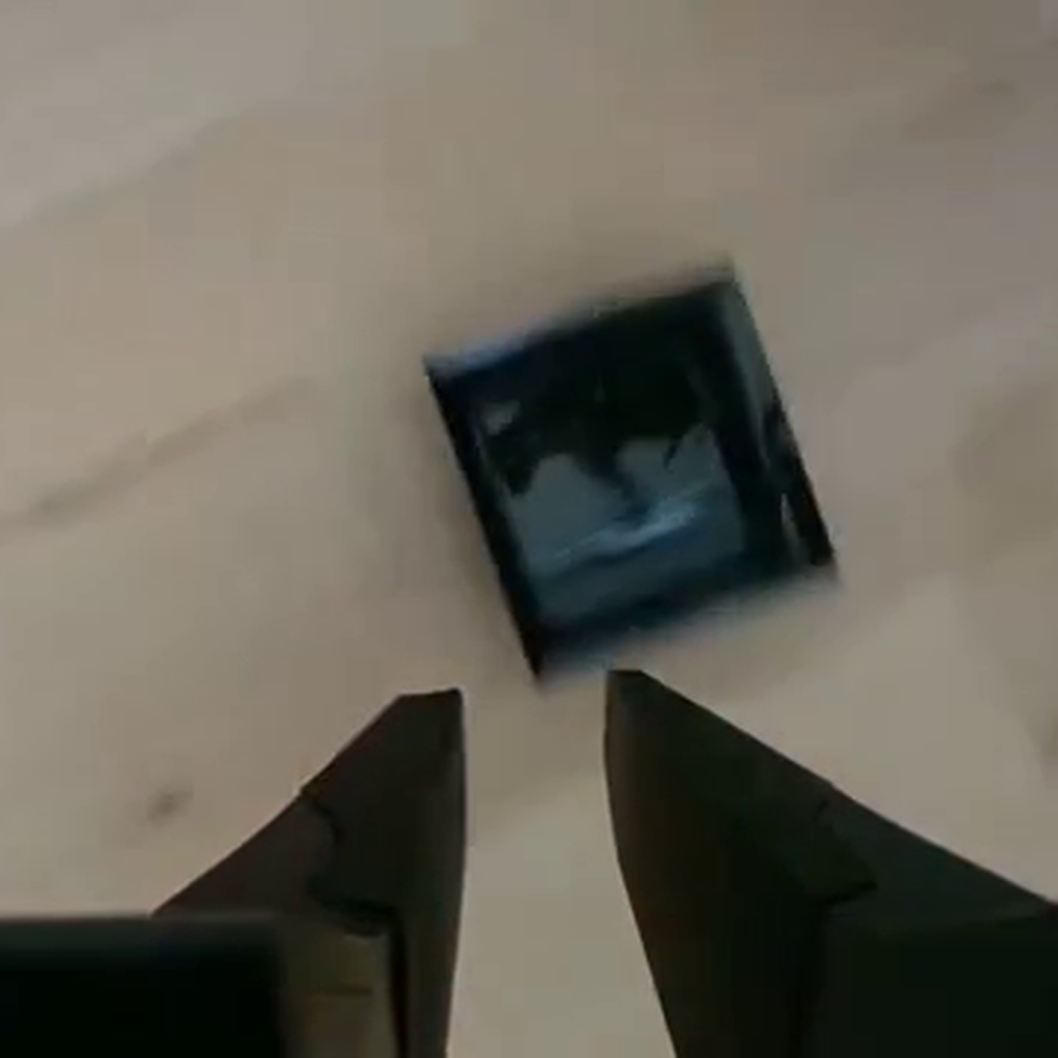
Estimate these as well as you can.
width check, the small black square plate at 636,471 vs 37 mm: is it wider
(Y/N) Y
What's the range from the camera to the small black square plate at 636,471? around 179 mm
